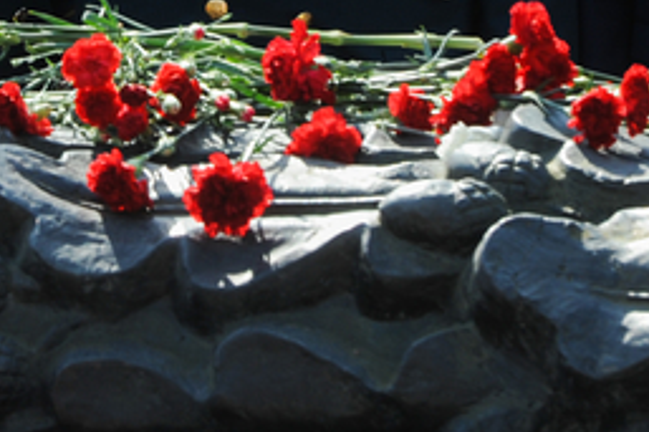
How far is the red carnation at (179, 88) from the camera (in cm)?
720.3
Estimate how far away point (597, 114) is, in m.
7.09
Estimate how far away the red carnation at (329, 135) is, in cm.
712.4
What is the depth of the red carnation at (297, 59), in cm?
722.1
